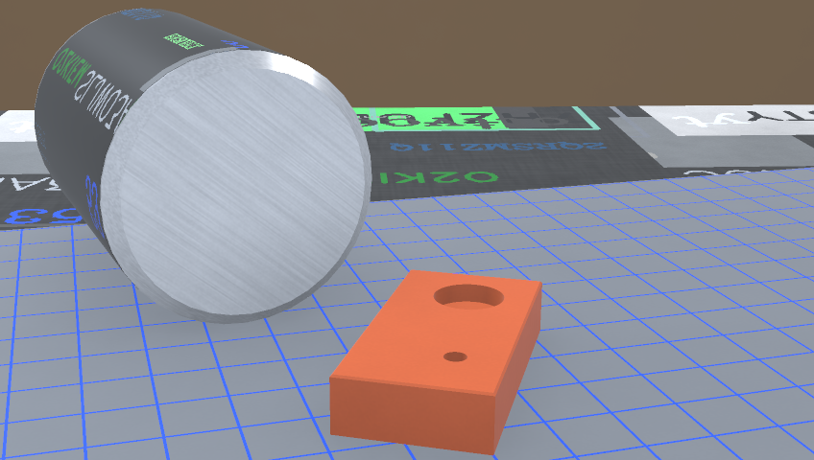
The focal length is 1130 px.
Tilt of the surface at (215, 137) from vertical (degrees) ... 0
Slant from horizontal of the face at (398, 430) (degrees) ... 90
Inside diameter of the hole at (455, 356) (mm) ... 5
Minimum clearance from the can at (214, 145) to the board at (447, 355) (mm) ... 18
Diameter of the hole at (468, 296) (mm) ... 18
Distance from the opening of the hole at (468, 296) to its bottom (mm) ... 5
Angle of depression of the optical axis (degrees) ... 18
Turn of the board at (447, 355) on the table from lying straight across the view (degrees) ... 76
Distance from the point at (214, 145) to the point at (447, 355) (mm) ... 82
